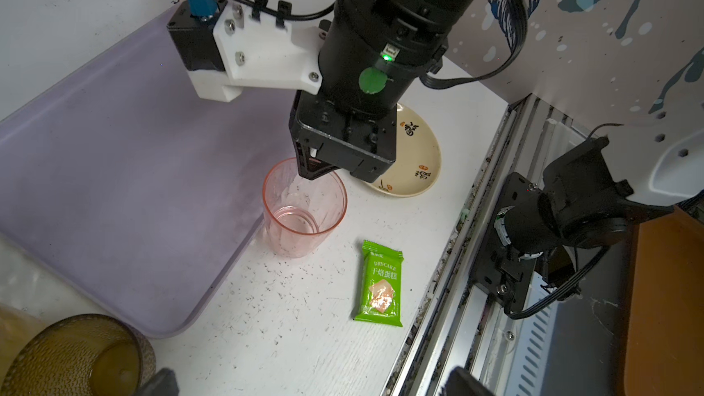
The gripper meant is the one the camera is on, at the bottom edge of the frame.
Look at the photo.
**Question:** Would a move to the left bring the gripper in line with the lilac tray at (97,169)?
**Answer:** yes

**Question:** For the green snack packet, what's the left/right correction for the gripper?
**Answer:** 3.1 inches to the right

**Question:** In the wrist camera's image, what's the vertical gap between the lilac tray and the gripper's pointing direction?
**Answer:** 0.1 inches up

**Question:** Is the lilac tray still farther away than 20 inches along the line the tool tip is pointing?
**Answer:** no

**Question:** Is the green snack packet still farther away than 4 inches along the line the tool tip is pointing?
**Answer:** yes

